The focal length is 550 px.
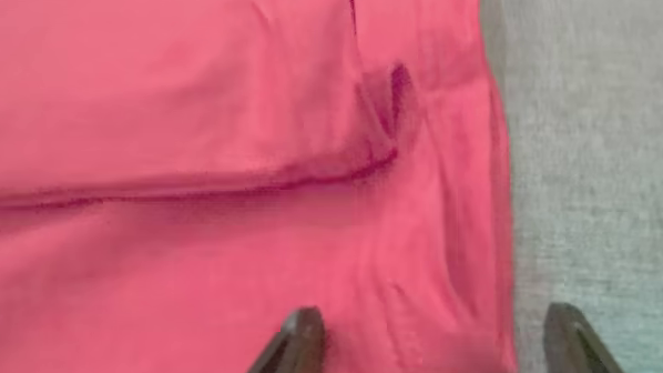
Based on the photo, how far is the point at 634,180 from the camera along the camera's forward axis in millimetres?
116

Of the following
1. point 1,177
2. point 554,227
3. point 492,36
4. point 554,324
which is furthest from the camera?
point 492,36

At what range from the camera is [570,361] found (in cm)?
8.3

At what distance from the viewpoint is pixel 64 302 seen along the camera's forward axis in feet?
0.39

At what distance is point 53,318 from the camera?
4.58 inches

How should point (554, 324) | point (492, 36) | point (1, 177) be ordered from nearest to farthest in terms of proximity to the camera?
point (554, 324), point (1, 177), point (492, 36)

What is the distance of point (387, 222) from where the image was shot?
0.376 ft

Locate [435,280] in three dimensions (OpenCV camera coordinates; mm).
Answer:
(19, 17, 99)

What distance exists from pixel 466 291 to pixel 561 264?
0.89 inches

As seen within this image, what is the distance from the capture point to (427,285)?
9.9 centimetres

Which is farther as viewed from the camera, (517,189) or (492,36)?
(492,36)

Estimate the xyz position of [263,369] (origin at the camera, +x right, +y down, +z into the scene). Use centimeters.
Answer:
(-1.1, 3.0, 9.0)

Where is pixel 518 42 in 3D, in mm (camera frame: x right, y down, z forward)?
(53, -41, 158)

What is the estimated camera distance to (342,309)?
0.11 meters

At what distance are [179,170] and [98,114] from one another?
28 mm

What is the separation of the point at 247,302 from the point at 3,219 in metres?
0.06

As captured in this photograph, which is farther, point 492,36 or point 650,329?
point 492,36

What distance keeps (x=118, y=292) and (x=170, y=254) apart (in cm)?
1.3

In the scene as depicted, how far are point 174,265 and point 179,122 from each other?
0.108 feet

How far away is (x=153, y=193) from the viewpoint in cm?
12.7

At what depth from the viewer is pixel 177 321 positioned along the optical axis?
11.2cm

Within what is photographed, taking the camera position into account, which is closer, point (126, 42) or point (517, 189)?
point (517, 189)

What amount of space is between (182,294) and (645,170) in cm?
10.4
